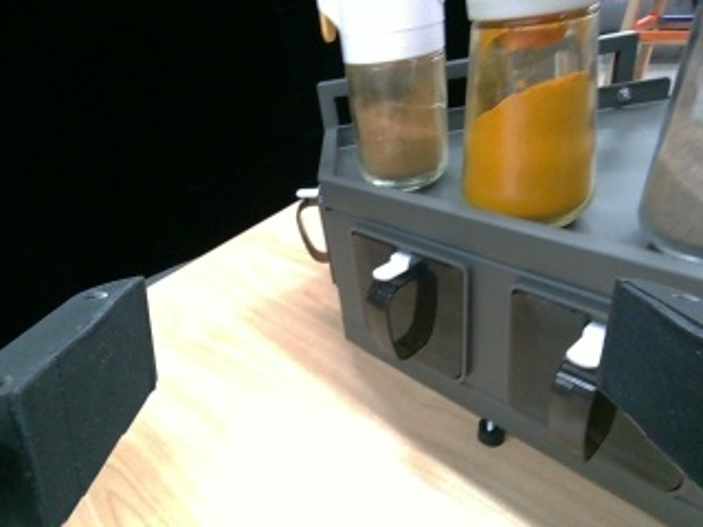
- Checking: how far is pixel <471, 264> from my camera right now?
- 23.6 cm
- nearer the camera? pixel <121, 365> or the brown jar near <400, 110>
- Pixel <121, 365>
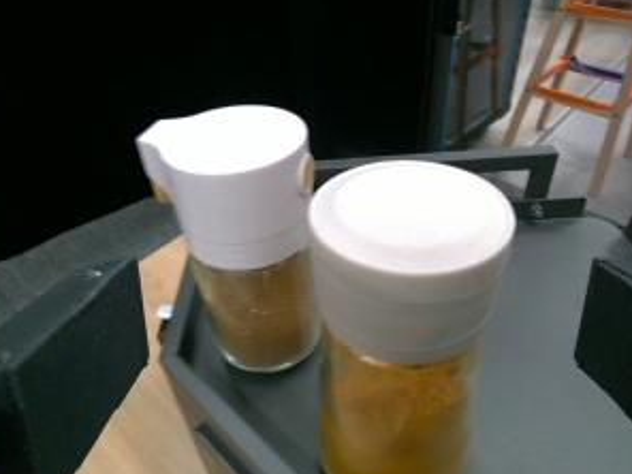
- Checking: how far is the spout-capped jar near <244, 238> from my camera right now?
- 19.2 cm
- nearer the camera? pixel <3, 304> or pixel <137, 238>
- Pixel <3, 304>
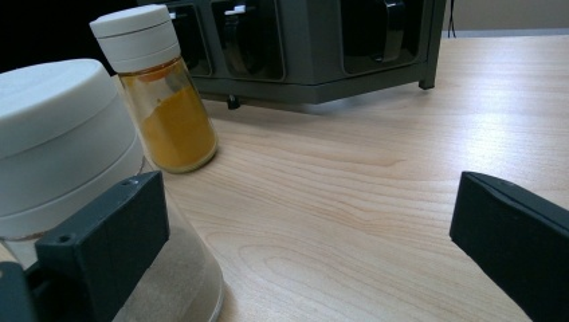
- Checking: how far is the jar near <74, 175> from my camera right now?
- 7.3 cm
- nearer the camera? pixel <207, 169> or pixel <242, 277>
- Pixel <242, 277>
